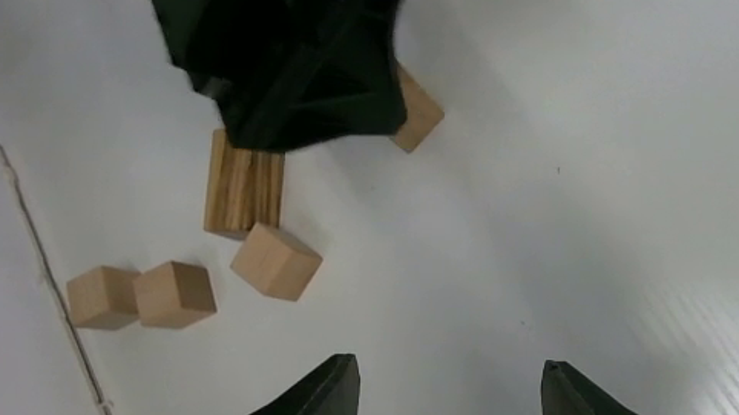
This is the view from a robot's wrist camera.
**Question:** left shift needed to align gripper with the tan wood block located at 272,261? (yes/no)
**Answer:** yes

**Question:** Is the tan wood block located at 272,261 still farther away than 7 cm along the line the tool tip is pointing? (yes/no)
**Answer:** yes

